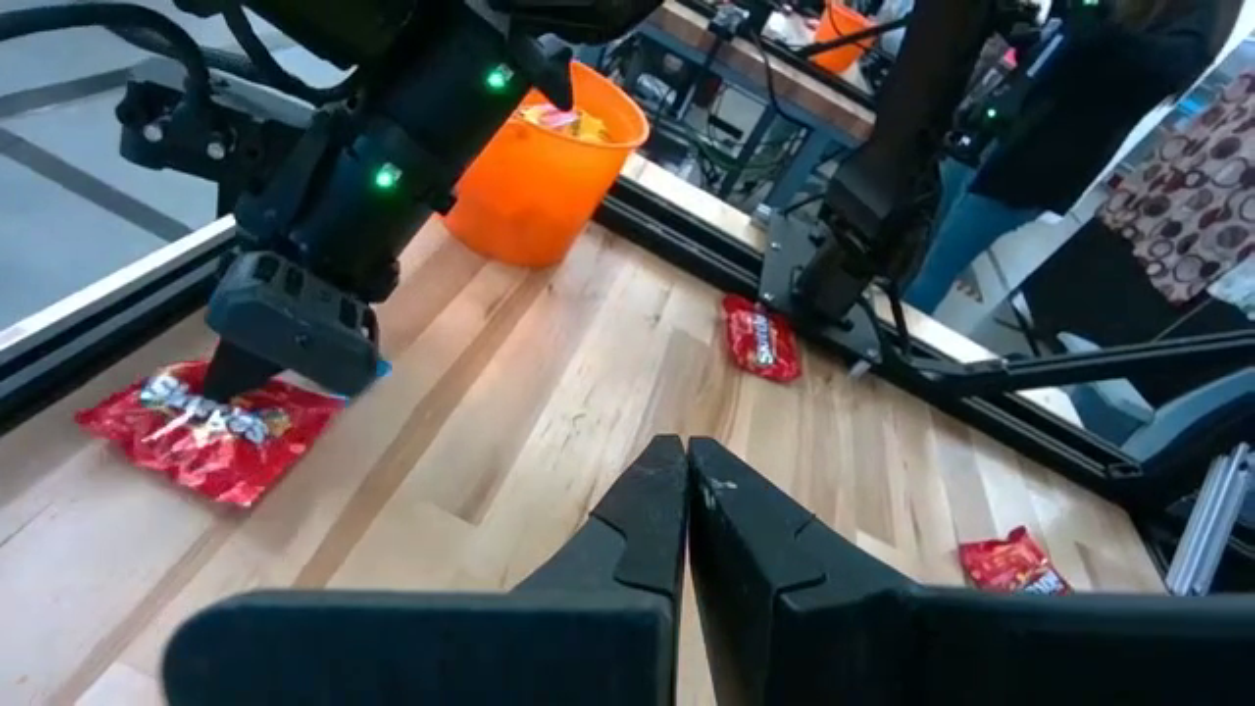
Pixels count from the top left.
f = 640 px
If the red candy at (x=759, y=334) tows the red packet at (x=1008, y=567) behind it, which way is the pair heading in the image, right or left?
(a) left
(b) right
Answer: (a)
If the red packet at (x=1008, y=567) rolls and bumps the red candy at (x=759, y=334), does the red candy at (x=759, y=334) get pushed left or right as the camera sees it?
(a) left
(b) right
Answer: (a)
